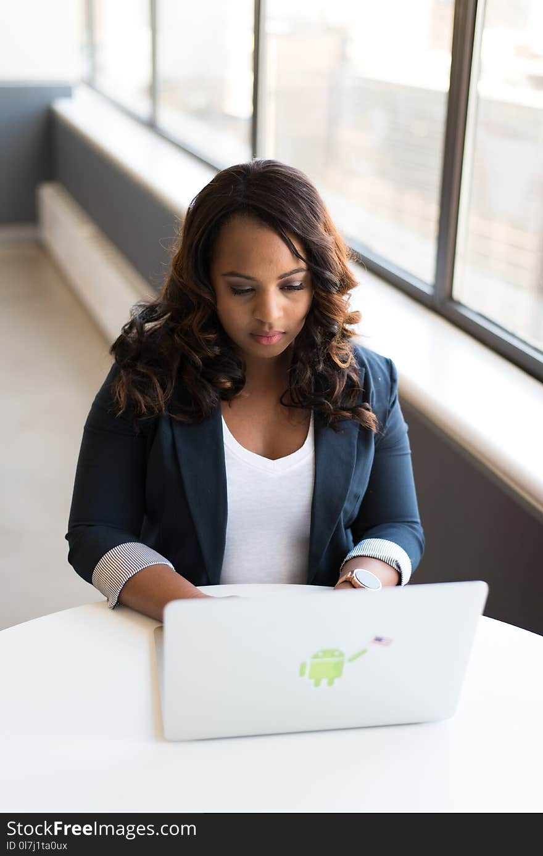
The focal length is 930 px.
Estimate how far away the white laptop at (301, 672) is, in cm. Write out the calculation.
Opposite edges: (158, 670), (473, 647)
Actual span ≈ 33.4 cm
Span in the image = √((473 − 158)² + (670 − 647)²) = 316 px
Distance from the camera = focal length × actual span ÷ span in the image = 930 × 33.4 ÷ 316 = 98.3 cm
